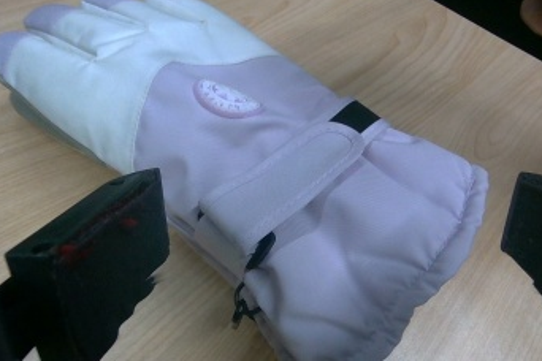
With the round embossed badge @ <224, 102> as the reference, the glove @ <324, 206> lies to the right in the picture.
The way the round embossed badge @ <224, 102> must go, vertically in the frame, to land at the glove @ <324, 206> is down.
